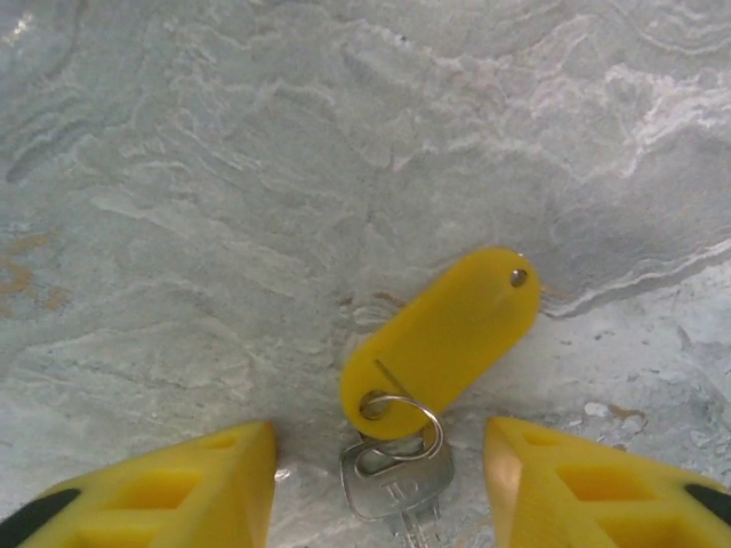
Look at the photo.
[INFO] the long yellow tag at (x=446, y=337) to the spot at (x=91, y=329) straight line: 3 inches.
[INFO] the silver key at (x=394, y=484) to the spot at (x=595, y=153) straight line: 3 inches.
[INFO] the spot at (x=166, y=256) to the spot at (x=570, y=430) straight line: 4 inches.
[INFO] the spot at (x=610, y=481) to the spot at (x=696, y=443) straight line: 2 inches.
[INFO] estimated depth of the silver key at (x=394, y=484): 4 inches.
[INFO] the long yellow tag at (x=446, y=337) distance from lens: 4 inches.
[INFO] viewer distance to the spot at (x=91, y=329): 3 inches.
